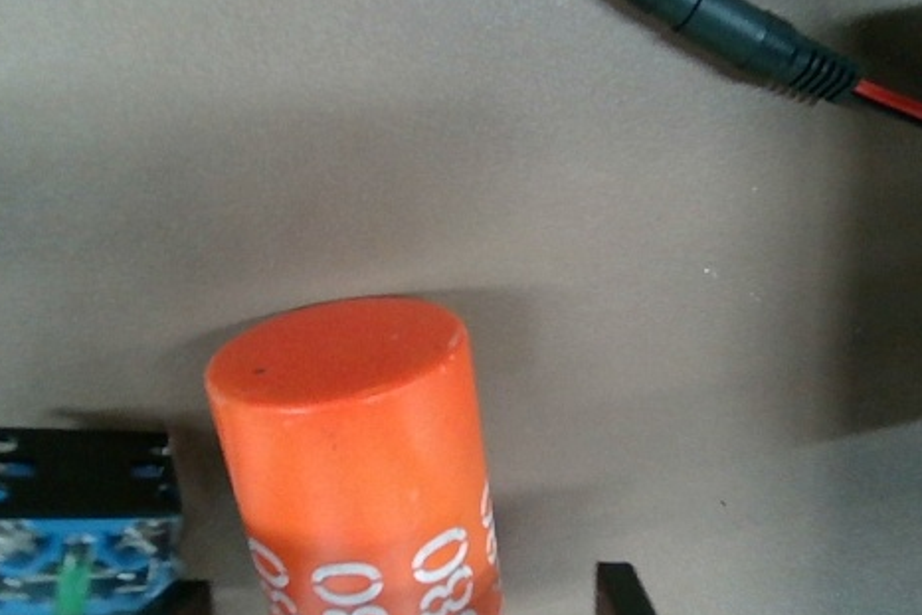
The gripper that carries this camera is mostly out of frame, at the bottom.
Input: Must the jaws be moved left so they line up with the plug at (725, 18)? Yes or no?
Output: No
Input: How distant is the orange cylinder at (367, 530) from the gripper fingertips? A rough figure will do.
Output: 0.05 meters
